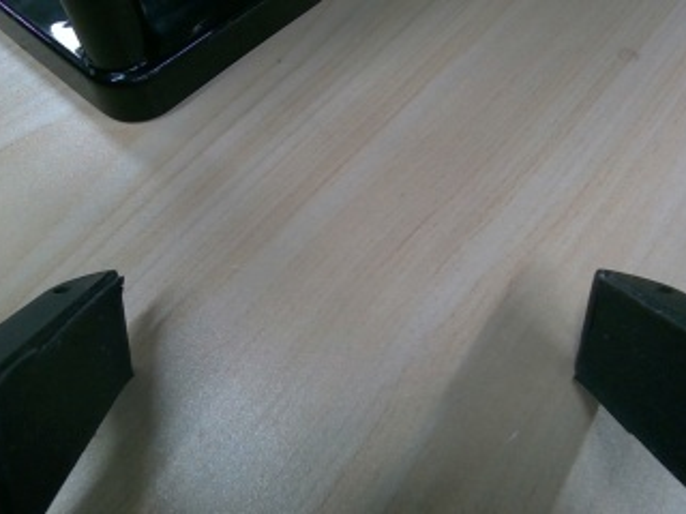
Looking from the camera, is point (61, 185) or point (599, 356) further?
point (61, 185)

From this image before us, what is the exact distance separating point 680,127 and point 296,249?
0.112 metres

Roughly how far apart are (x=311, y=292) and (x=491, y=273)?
4.2cm

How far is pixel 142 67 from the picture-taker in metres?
0.114

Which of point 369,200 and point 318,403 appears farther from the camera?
point 369,200

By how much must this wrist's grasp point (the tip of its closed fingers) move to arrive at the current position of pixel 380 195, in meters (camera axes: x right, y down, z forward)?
(0.008, -0.023, 0.004)

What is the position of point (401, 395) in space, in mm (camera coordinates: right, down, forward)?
(12, 28, 96)

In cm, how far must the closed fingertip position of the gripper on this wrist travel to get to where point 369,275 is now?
0.9

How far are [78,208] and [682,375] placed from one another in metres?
0.124

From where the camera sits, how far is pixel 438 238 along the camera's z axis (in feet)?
0.372

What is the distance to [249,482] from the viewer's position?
8.7cm

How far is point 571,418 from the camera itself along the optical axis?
0.097 m

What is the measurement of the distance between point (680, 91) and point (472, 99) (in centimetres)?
6.1

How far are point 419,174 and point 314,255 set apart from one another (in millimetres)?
36

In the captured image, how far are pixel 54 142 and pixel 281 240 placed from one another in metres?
0.068

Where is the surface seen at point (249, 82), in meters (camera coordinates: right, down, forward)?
(-0.027, -0.050, 0.131)

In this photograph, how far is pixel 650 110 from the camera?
0.137 m

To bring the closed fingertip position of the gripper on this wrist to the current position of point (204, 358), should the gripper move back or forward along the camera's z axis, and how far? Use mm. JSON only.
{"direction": "back", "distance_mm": 18}

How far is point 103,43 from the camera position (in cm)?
10.7

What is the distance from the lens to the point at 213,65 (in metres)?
0.128

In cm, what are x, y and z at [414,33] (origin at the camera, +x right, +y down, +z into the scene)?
(2.2, -6.9, 14.5)

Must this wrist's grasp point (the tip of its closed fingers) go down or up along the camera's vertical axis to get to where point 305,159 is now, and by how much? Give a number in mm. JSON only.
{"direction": "up", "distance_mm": 33}

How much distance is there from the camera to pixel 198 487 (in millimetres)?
86

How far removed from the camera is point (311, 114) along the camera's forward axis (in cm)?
12.8
